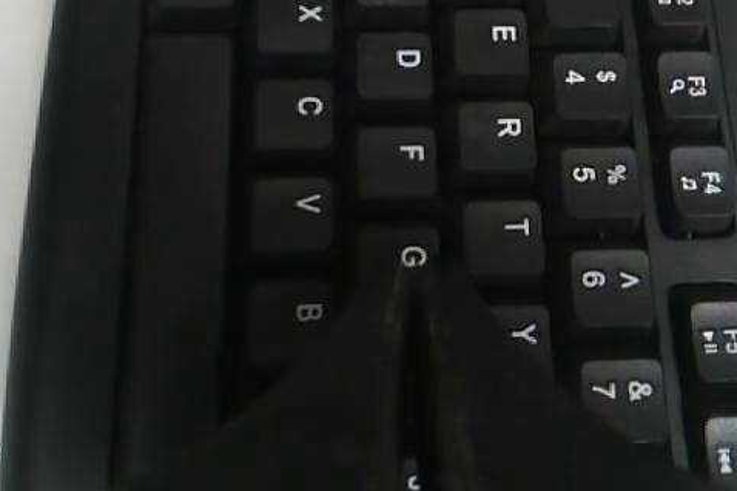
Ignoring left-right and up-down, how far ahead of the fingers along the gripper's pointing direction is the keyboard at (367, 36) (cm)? 4.3 centimeters
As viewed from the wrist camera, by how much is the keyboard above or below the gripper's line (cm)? 4.1 centimeters up
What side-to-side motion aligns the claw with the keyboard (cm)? 0.8 centimeters left
